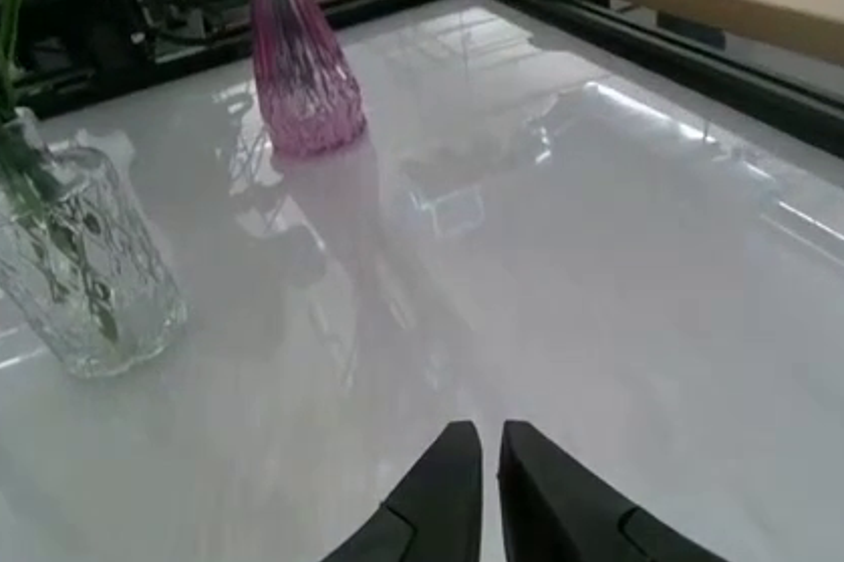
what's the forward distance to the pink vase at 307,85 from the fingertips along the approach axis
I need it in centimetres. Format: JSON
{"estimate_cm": 35.1}

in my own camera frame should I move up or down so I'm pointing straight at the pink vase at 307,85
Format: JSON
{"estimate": "up"}

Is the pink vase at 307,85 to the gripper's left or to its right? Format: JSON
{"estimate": "left"}

